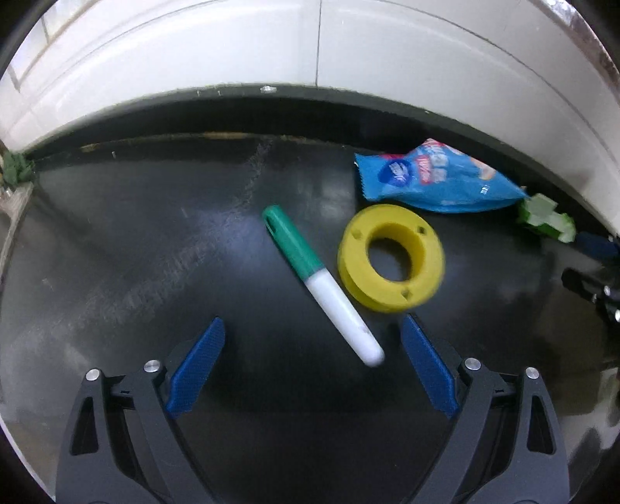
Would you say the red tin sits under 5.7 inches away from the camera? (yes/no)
Can't see any red tin
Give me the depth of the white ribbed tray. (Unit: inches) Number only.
Not visible
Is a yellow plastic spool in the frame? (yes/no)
Yes
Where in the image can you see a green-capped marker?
x=324, y=285
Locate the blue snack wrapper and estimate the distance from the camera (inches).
x=434, y=182, 5.0 inches
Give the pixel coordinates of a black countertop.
x=155, y=252
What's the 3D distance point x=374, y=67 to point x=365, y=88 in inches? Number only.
0.7
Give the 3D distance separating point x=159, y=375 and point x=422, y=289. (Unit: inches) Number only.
4.6
